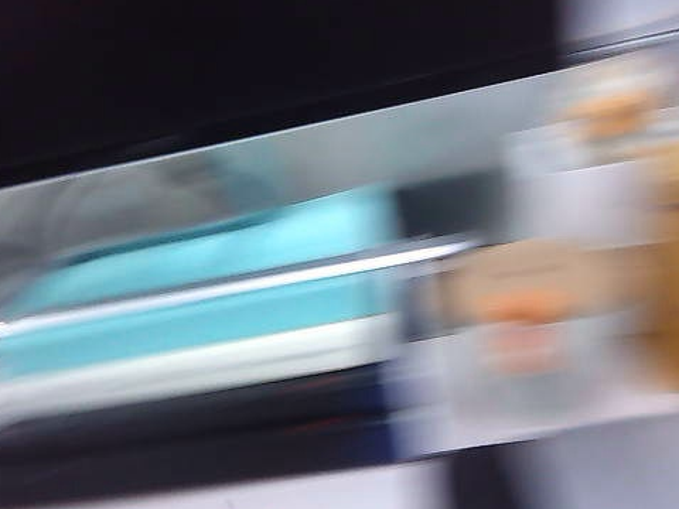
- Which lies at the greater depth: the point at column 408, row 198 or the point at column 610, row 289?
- That's the point at column 408, row 198.
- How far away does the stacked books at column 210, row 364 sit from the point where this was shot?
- The camera is 39.4 centimetres from the stacked books at column 210, row 364.
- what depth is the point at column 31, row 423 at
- Roughly 39.9 centimetres.
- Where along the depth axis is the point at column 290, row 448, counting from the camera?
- The point at column 290, row 448 sits about 37.2 centimetres away.
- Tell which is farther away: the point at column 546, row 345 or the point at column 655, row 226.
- The point at column 655, row 226 is farther.
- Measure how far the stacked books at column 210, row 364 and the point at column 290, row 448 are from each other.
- Around 7.2 centimetres.
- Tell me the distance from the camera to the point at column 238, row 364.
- Its depth is about 39.1 centimetres.
